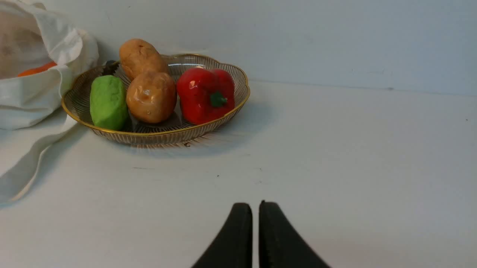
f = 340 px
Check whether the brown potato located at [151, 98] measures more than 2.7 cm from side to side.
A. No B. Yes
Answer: B. Yes
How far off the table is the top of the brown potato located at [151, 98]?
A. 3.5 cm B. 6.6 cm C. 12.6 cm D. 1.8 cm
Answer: B. 6.6 cm
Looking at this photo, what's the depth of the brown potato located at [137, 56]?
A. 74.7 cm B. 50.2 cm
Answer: B. 50.2 cm
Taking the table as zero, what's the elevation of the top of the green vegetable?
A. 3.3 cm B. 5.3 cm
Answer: B. 5.3 cm
